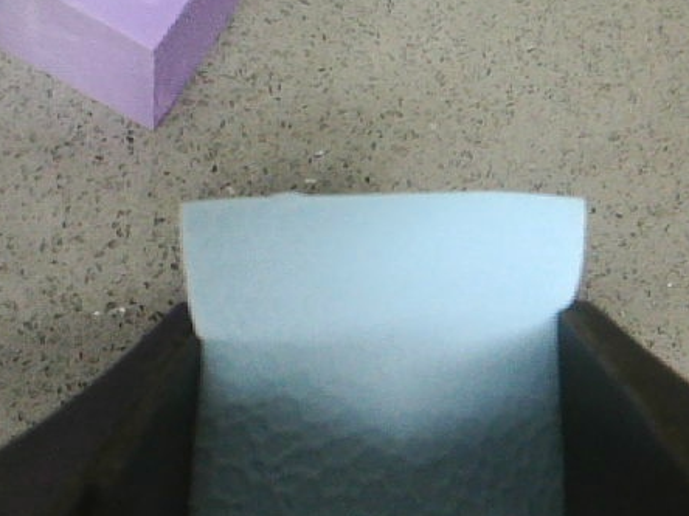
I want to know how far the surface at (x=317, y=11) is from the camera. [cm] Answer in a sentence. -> The camera sees the surface at (x=317, y=11) at a depth of 28.8 cm.
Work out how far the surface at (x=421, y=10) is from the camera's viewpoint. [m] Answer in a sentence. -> The surface at (x=421, y=10) lies at roughly 0.300 m from the camera.
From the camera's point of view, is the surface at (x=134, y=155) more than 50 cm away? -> No.
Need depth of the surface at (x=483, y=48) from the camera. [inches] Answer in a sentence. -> The estimated depth of the surface at (x=483, y=48) from the camera is 11.9 in.
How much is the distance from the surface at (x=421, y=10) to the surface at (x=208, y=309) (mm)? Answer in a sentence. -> Taking depth into account, the surface at (x=421, y=10) and the surface at (x=208, y=309) are 227 mm apart.
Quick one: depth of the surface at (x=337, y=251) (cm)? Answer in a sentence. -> From the viewpoint of this photo, the surface at (x=337, y=251) is 10.6 cm away.
